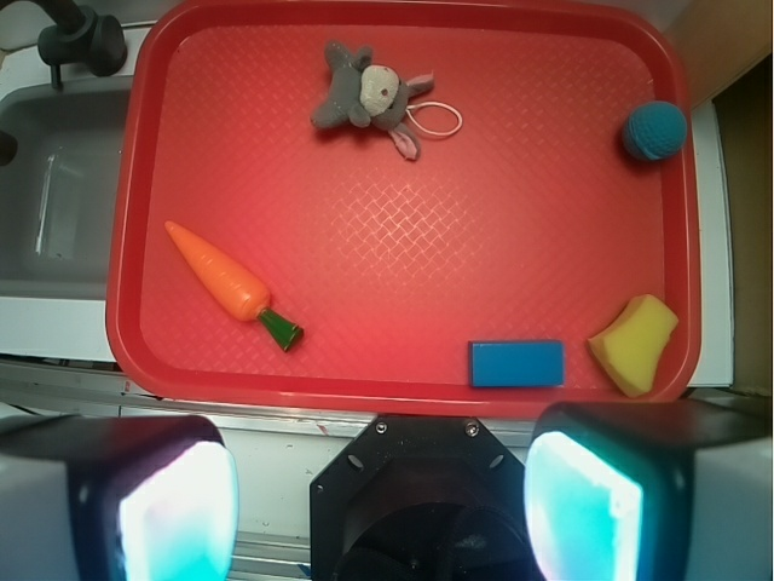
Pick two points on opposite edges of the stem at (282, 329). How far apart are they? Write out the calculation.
Actual size ≈ 3.1 cm
Opposite edges: (263, 311), (296, 343)
Size in pixels = √((296 − 263)² + (343 − 311)²) = 46 px
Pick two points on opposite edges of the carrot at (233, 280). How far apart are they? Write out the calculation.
Actual size ≈ 2.9 cm
Opposite edges: (217, 301), (243, 268)
Size in pixels = √((243 − 217)² + (301 − 268)²) = 42 px
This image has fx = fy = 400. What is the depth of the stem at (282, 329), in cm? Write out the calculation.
Depth = focal length × actual size / size in pixels = 400 × 3.1 / 46 = 27.0 cm
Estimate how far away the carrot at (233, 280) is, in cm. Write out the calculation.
Depth = focal length × actual size / size in pixels = 400 × 2.9 / 42 = 27.6 cm
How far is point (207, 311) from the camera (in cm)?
29.0
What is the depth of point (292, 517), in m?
0.280
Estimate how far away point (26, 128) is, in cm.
31.0
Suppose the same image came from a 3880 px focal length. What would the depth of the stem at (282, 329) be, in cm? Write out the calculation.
Depth = focal length × actual size / size in pixels = 3880 × 3.1 / 46 = 261.5 cm
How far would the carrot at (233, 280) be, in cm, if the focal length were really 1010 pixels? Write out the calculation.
Depth = focal length × actual size / size in pixels = 1010 × 2.9 / 42 = 69.7 cm
